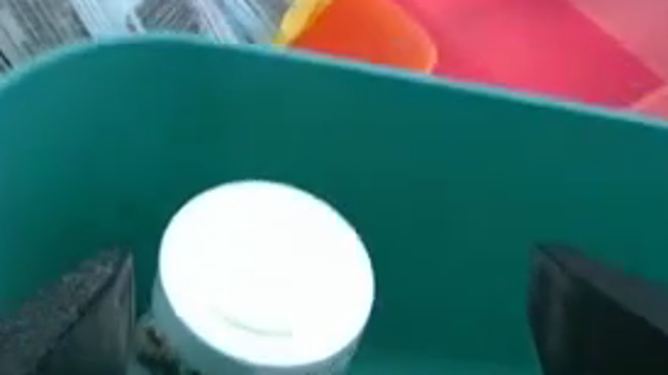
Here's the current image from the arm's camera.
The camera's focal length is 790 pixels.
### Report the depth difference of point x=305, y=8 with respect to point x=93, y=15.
I'd say 9.4 centimeters.

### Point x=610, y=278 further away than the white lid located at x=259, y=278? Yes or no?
no

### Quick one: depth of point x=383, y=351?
The depth is 27.2 centimeters.

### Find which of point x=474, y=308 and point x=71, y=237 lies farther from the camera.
Point x=474, y=308, I'd say.

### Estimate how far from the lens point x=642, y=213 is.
Approximately 22.3 centimeters.

